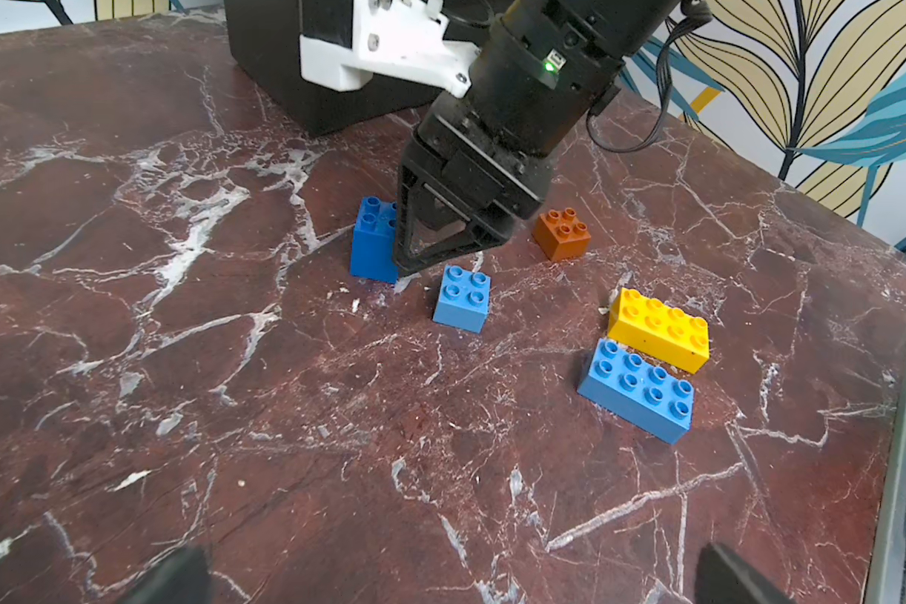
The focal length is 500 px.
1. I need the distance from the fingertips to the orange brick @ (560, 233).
Approximately 31.0cm.
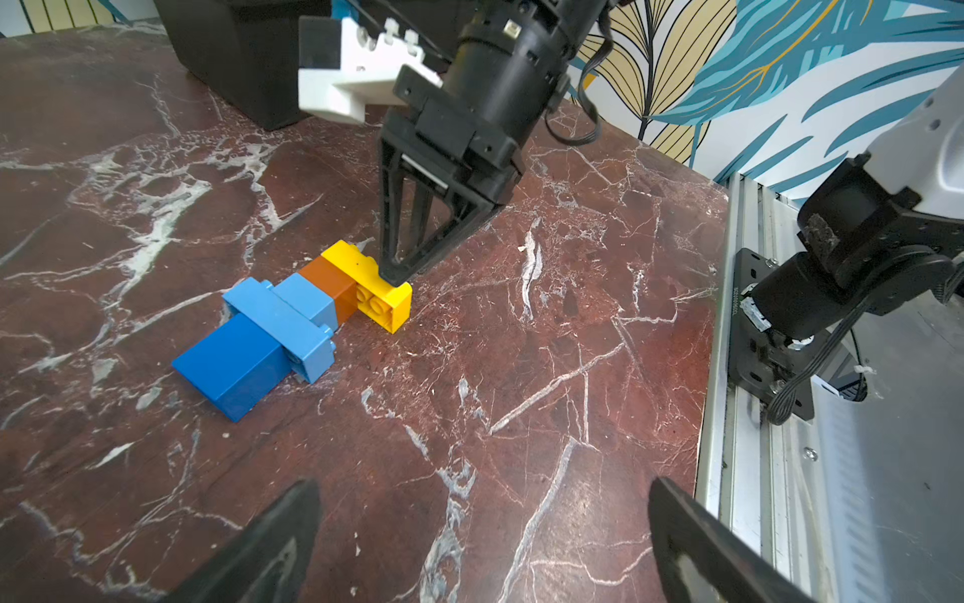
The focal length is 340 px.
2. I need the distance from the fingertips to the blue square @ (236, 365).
Approximately 15.5cm.
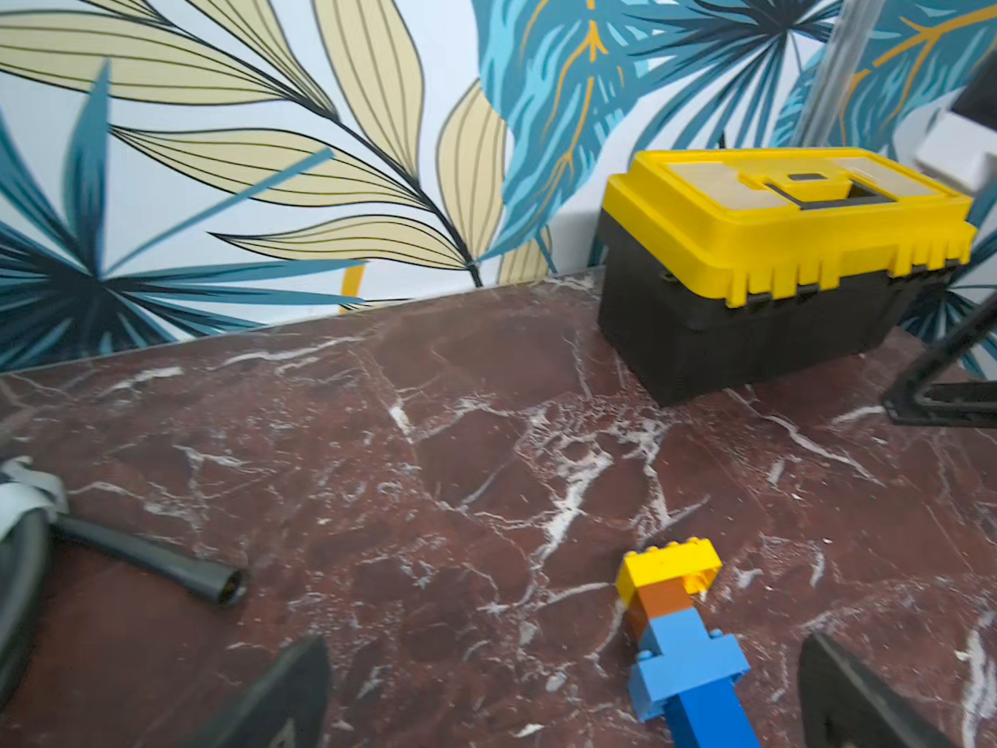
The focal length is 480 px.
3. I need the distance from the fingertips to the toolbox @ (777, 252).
Approximately 35.8cm.
